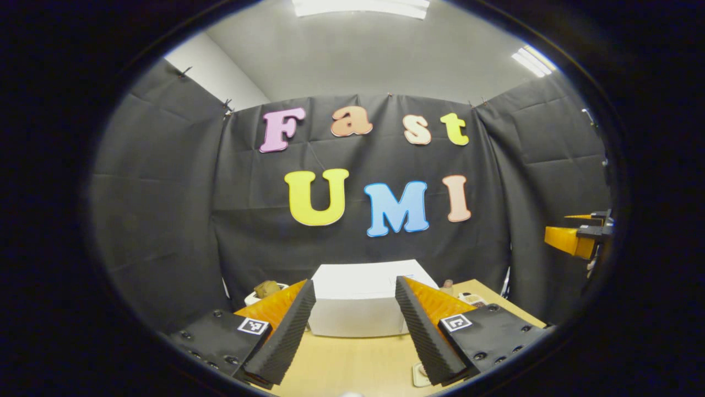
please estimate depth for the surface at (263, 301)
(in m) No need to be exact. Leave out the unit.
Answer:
0.09
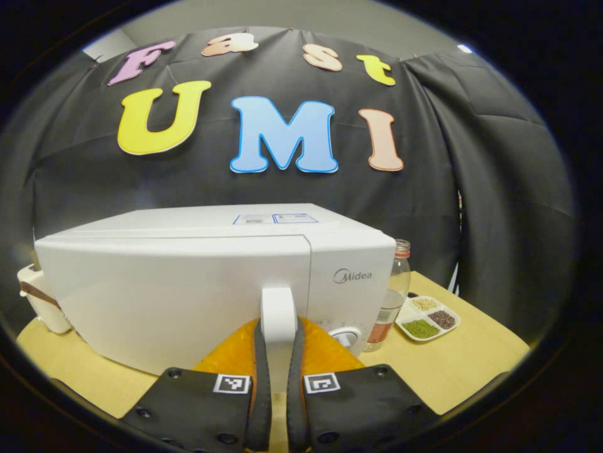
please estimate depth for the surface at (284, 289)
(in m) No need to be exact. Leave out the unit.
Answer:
0.15
